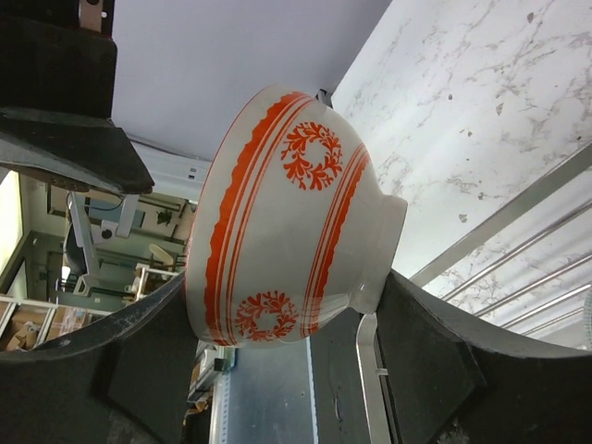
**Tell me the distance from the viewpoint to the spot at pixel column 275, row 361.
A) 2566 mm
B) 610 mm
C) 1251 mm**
B

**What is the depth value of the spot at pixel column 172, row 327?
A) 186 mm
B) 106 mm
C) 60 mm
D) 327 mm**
B

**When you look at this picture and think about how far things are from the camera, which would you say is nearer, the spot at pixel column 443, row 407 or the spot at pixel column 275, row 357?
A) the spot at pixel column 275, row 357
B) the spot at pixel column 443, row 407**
B

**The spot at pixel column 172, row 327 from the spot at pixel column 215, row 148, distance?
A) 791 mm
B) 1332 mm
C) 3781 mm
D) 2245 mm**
A

